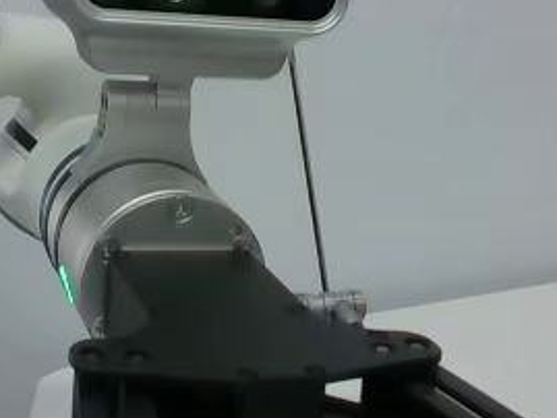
[request] Distance of the spot at pixel (x=497, y=174) from the lens in mm? Format: JSON
[reply] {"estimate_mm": 821}
[request] which one is more distant the spot at pixel (x=522, y=342) or the spot at pixel (x=326, y=245)
Format: JSON
[reply] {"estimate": "spot at pixel (x=326, y=245)"}
[request] how far the spot at pixel (x=402, y=135) from the spot at pixel (x=326, y=245)
Answer in mm. Format: JSON
[reply] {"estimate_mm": 87}
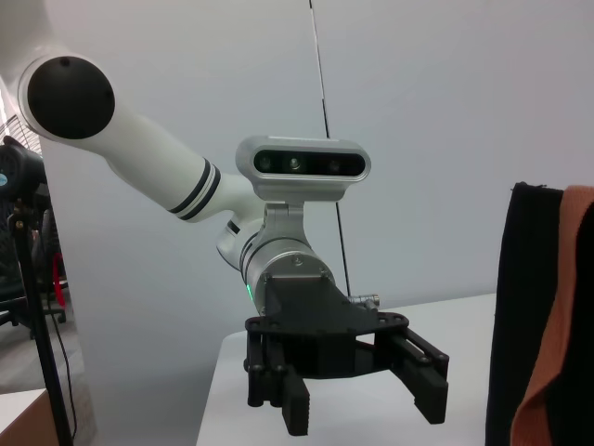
[request] Distance of the tripod stand at (x=32, y=307) from the lens in mm? Format: JSON
[reply] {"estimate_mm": 1610}
[request] which one is more distant the spot at pixel (x=339, y=421) or the spot at pixel (x=470, y=318)
Format: JSON
[reply] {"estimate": "spot at pixel (x=470, y=318)"}
[request] how far the spot at pixel (x=339, y=421) from the tripod stand at (x=32, y=307)
Answer in mm. Format: JSON
[reply] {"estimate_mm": 1353}
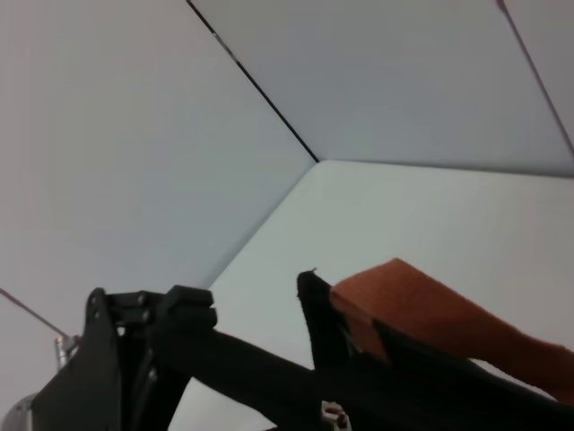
[request] Distance of the spot at pixel (x=190, y=161) from the lens in mm? Format: JSON
[reply] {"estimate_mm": 720}
[request] which one is more distant the spot at pixel (x=478, y=198) or the spot at pixel (x=326, y=98)
Format: JSON
[reply] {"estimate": "spot at pixel (x=326, y=98)"}
[request] how far the spot at pixel (x=166, y=102) from the spot at pixel (x=326, y=98)
Answer in mm. Format: JSON
[reply] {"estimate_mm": 204}
